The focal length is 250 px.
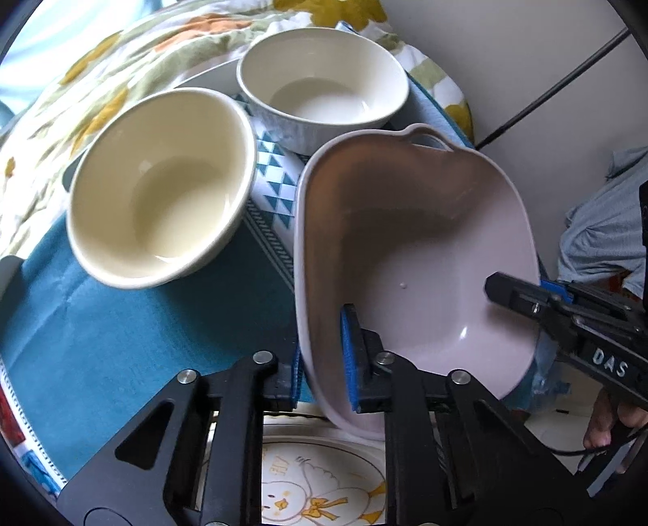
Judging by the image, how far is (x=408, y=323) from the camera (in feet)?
0.514

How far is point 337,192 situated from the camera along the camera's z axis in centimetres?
13.2

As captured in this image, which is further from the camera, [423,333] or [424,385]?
[423,333]

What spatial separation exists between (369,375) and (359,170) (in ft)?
0.327

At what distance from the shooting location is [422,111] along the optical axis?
180 mm

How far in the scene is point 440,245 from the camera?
0.538 ft

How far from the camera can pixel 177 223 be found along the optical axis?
5.98 inches

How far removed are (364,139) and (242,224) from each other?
9.9 centimetres

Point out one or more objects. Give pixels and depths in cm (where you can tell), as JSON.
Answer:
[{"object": "chick plate", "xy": [320, 485]}, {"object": "cream bowl", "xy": [162, 185], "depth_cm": 15.0}, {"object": "pink handled dish", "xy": [409, 258], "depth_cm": 16.5}, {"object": "white bowl", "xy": [324, 88], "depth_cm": 19.7}, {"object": "teal cloth", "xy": [133, 331], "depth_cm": 13.3}]

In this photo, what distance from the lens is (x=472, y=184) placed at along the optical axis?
0.447 feet

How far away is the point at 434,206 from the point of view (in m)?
0.155

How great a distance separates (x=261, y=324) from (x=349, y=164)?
11.0 centimetres

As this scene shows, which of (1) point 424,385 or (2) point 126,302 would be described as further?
(2) point 126,302

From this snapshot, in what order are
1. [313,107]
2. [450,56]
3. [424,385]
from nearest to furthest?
[424,385] → [313,107] → [450,56]

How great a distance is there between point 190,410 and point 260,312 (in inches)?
4.05

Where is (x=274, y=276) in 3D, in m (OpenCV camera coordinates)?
(-0.032, 0.018, 0.162)

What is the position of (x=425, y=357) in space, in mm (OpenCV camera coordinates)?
(70, 74, 150)

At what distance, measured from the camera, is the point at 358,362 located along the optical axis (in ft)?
0.241
